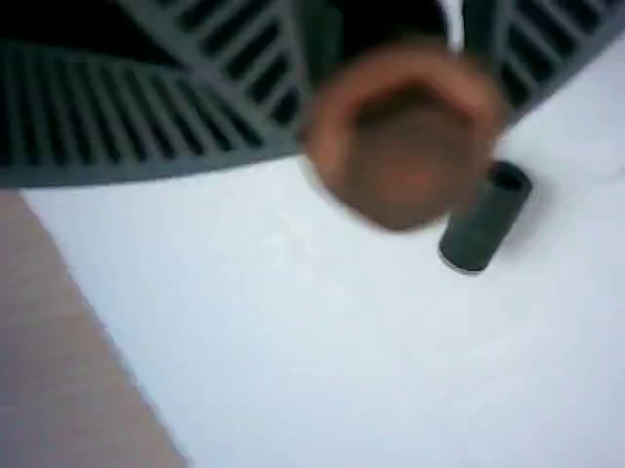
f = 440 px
[INFO] estimated depth of the spot at x=167, y=324: 0.239 meters.
[INFO] estimated depth of the spot at x=227, y=284: 0.260 meters.
[INFO] estimated depth of the spot at x=397, y=444: 0.266 meters.
[INFO] estimated depth of the spot at x=20, y=357: 0.210 meters.
[INFO] estimated depth of the spot at x=390, y=366: 0.283 meters.
